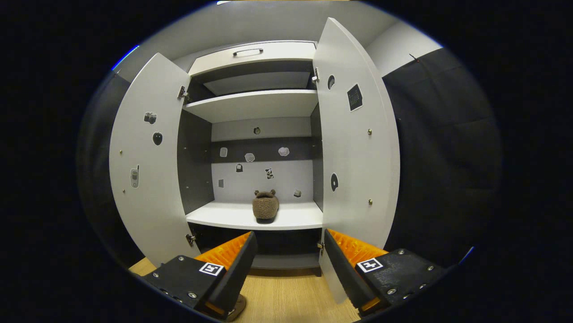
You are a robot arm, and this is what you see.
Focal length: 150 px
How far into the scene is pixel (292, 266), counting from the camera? 40.9 centimeters
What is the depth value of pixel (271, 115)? 64.0 centimeters
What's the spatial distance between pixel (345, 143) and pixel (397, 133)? 11.9 centimeters
